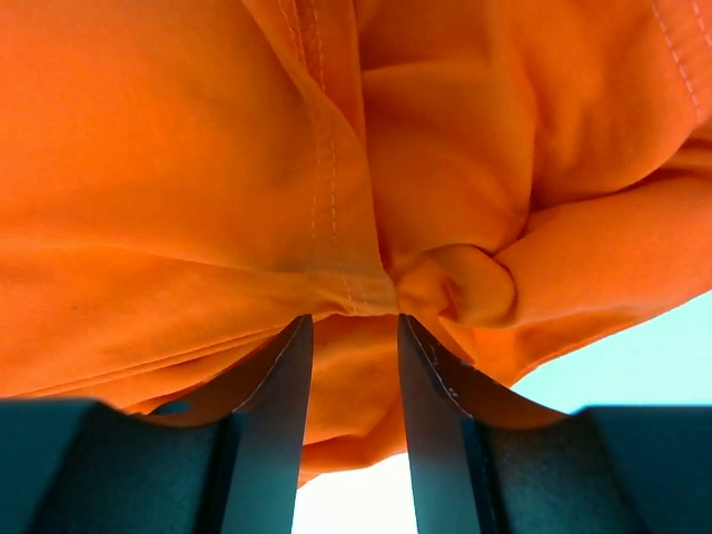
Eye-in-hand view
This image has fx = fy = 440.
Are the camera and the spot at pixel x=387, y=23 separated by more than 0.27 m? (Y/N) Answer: N
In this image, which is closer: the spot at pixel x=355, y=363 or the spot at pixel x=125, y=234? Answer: the spot at pixel x=125, y=234
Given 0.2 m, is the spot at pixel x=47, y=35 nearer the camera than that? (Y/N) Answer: Y
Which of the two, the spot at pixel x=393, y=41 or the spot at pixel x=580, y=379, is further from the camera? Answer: the spot at pixel x=580, y=379
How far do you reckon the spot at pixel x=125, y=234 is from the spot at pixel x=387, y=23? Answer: 0.100 m
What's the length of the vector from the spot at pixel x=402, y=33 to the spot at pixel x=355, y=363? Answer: 0.119 m
